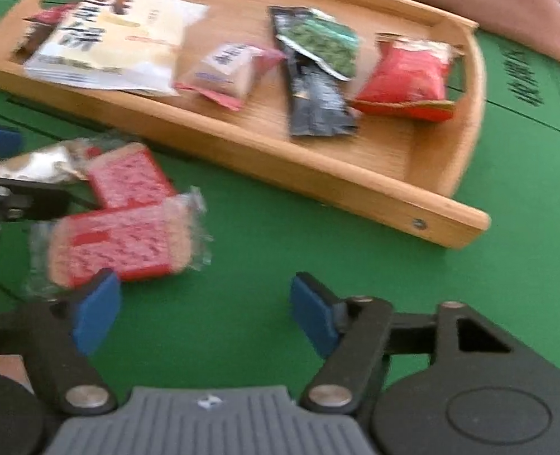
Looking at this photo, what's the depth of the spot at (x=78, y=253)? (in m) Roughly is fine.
0.16 m

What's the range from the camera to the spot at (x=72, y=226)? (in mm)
171 mm

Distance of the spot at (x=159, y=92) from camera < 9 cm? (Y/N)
N

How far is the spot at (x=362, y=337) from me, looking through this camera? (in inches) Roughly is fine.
3 in

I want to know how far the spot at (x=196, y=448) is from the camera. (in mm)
47 mm

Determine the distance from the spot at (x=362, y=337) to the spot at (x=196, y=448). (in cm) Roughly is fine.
5 cm

